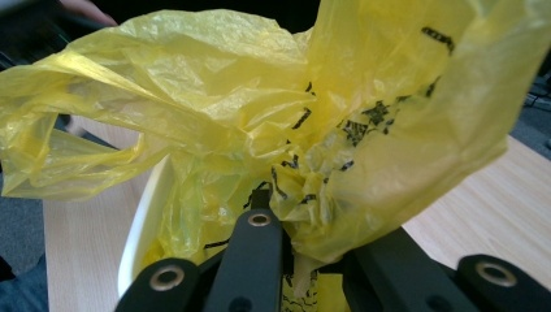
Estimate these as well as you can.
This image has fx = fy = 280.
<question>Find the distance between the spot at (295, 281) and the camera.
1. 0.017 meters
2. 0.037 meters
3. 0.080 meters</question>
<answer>3</answer>
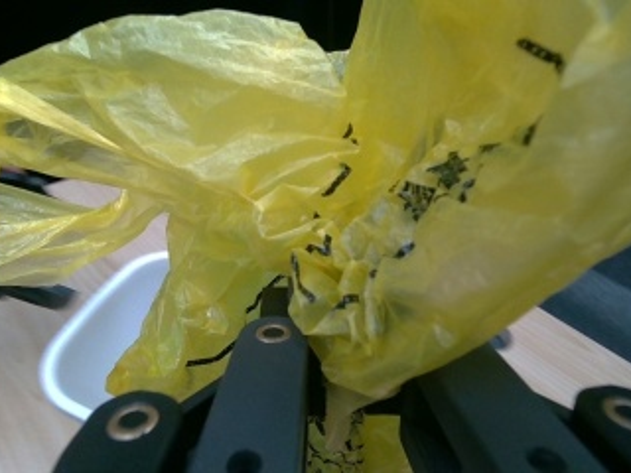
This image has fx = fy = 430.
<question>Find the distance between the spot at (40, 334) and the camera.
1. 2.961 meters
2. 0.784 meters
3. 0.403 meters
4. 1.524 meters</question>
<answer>3</answer>
